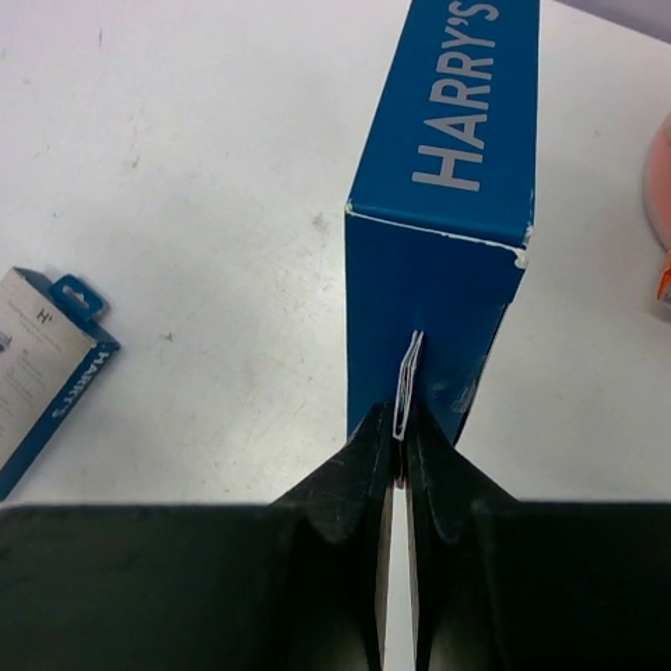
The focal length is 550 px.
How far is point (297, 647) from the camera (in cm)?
5.0
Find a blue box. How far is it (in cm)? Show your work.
Pixel: (439, 210)
Endpoints: (345, 213), (531, 221)
Apparent size = √((531 - 345)² + (221 - 213)²) = 186 px
Physical size ≈ 3.3 cm
Distance from the camera = focal length × physical size / apparent size = 550 × 3.3 / 186 = 9.8 cm
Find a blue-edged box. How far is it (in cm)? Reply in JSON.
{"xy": [32, 350], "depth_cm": 47.7}
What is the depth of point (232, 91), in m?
0.502
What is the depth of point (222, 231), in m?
0.494
